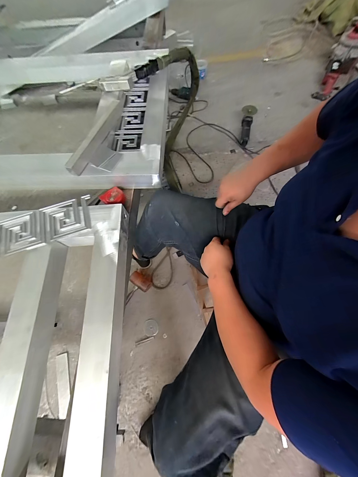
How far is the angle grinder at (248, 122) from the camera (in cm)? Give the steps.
Edges: (252, 105), (241, 145)
True span ≈ 31.0 cm
Span in pixels = √((252 − 241)² + (145 − 105)²) = 41 px
Focal length ≈ 180 px
Distance = focal length × true span ÷ span in pixels = 180 × 31.0 ÷ 41 = 136.1 cm
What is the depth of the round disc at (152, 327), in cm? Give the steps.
Edges: (151, 318), (151, 336)
True span ≈ 8.5 cm
Span in pixels = 336 − 318 = 18 px
Distance = focal length × true span ÷ span in pixels = 180 × 8.5 ÷ 18 = 85.0 cm
